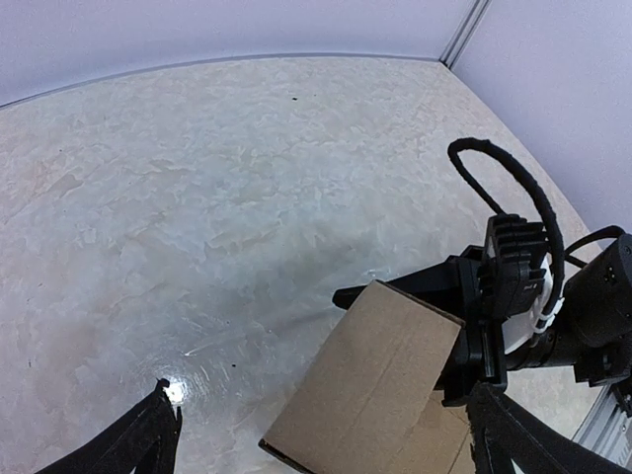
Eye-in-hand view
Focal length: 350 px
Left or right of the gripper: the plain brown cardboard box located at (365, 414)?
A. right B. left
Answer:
A.
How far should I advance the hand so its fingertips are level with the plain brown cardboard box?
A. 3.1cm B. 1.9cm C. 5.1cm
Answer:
A.
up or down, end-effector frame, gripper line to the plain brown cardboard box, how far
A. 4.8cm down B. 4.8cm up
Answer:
A.
